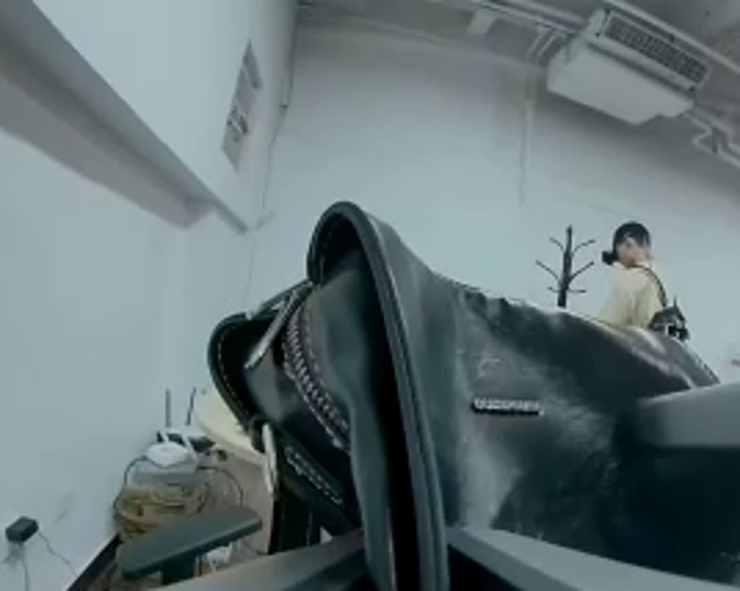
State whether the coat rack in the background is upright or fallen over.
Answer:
The coat rack is standing upright.
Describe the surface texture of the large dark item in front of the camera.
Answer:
Smooth, shiny and leather-like
Which is closest to the camera between pixel (465, 153) and the black strap seen at (396, 462)?
Answer:
the black strap seen at (396, 462)
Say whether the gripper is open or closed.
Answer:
Open
am i right that pixel (398, 142) is further from camera than pixel (136, 153)
Answer:
yes
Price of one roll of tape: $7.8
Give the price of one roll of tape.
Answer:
$7.8
